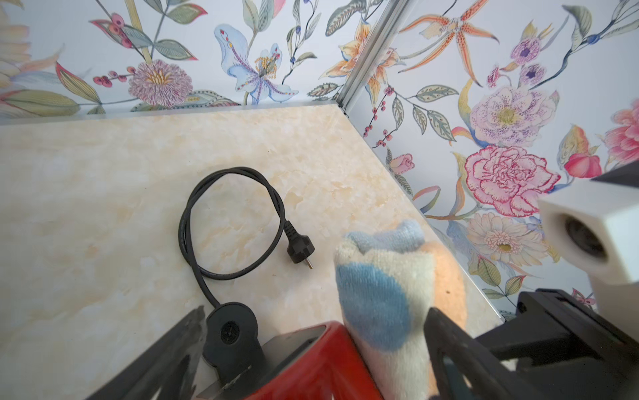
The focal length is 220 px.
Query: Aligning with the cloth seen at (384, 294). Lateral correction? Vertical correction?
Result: You'd go 0.03 meters right and 0.01 meters up.
